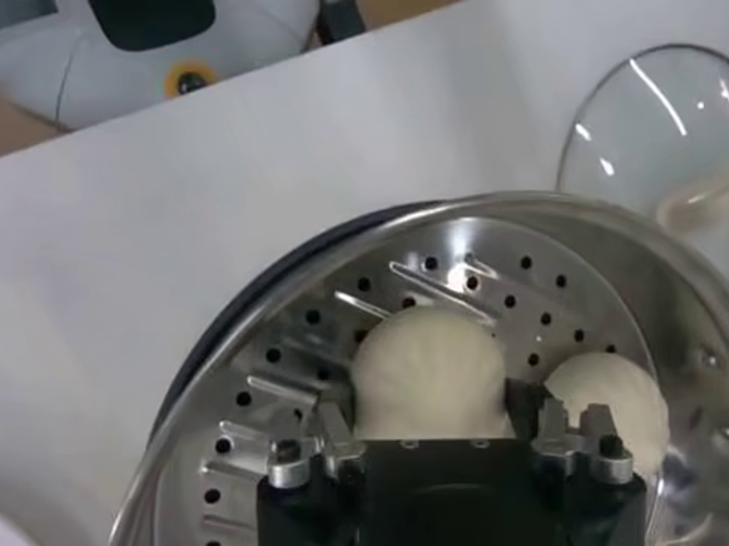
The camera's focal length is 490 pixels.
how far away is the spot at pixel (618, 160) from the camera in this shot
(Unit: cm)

43.2 cm

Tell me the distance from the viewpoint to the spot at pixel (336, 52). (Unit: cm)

38.0 cm

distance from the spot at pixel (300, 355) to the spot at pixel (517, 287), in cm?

11.4 cm

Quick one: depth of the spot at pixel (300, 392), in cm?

22.6 cm

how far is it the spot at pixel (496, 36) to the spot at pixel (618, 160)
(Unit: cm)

15.7 cm

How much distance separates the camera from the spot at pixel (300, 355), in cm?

22.5 cm

